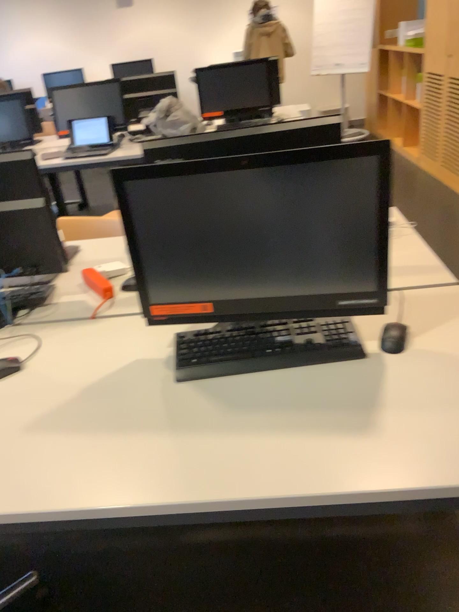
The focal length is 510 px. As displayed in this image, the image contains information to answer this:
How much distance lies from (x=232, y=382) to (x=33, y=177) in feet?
2.82

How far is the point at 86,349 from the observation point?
53.9 inches

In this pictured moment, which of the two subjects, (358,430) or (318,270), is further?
(318,270)

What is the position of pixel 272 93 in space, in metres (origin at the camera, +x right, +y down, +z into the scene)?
(0.34, -1.61, 3.99)

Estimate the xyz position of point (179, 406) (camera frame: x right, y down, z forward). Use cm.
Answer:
(-11, 23, 111)

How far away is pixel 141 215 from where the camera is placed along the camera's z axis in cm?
114

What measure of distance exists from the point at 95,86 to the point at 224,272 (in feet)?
11.2

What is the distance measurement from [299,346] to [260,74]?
127 inches

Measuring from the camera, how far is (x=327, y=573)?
1495 millimetres

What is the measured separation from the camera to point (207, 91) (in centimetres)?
402

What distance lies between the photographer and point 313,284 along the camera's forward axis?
117 centimetres

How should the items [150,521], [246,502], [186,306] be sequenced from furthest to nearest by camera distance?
[150,521], [186,306], [246,502]

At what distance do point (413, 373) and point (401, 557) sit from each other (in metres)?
0.73

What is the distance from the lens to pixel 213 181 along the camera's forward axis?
110 cm

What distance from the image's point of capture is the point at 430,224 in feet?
12.9

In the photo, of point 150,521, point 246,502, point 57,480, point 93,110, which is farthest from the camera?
point 93,110

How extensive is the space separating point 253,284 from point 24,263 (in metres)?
0.79

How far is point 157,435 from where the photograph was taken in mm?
1043

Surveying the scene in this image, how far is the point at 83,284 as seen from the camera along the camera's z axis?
1.75 m

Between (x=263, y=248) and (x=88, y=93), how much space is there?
345cm

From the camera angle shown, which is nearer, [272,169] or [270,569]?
[272,169]

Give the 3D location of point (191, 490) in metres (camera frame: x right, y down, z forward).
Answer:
(-0.07, 0.34, 0.91)

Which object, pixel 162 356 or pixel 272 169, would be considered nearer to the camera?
pixel 272 169
